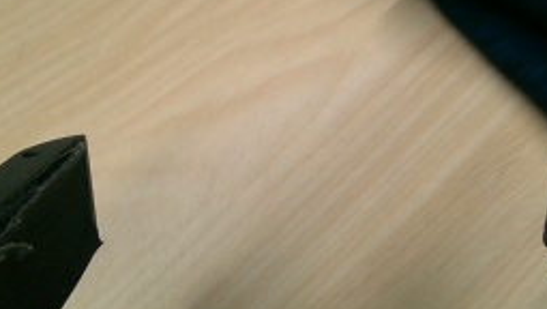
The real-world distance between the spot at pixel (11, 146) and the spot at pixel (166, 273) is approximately seven centimetres.
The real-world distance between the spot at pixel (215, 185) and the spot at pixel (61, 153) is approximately seven centimetres.
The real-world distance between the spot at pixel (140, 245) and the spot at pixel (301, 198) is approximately five centimetres.
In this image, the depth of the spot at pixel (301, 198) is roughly fourteen centimetres.
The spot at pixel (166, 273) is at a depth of thirteen centimetres.
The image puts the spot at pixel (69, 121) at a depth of sixteen centimetres.
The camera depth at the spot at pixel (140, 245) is fourteen centimetres.
